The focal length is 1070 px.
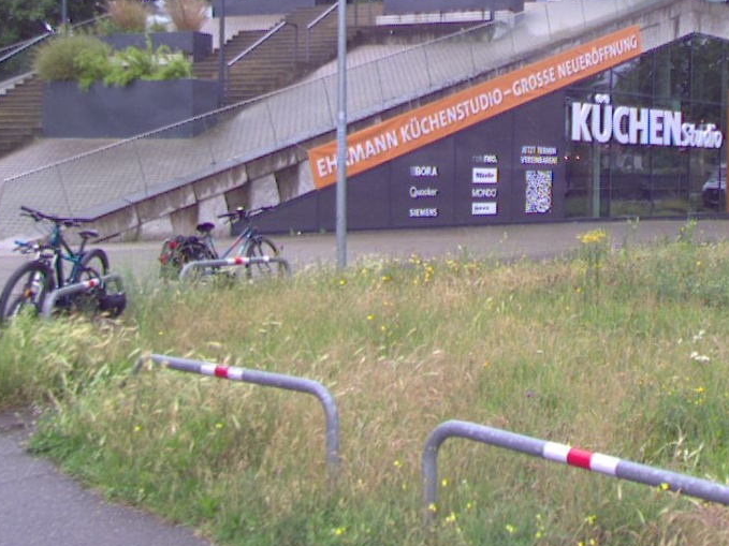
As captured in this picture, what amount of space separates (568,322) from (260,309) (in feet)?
7.79

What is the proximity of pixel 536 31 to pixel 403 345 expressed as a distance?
880 inches

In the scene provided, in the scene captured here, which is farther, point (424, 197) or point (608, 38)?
point (608, 38)

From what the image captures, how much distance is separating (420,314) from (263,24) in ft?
88.8

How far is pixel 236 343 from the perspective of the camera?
23.6 ft

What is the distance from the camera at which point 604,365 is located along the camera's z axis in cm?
663

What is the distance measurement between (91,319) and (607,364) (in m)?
3.97

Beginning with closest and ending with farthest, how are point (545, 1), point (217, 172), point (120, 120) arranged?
point (217, 172)
point (120, 120)
point (545, 1)

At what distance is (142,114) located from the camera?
2283 cm

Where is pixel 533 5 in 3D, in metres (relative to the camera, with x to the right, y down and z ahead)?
(5.02, -7.58, 30.85)

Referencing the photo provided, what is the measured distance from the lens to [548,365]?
6.79 meters

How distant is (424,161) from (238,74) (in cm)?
554

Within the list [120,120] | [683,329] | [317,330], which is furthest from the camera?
[120,120]

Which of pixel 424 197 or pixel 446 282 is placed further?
pixel 424 197

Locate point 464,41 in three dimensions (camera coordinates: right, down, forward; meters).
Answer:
(2.66, -5.88, 27.67)

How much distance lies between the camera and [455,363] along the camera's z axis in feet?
21.8

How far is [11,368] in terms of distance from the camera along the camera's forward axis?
21.6 feet

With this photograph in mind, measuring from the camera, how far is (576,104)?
2658cm

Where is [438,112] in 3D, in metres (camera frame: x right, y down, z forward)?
(1.67, -3.45, 23.51)

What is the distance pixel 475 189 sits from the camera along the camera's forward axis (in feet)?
80.4

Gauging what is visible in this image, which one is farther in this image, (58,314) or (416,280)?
(416,280)

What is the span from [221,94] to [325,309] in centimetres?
1701

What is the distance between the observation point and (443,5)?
97.8ft
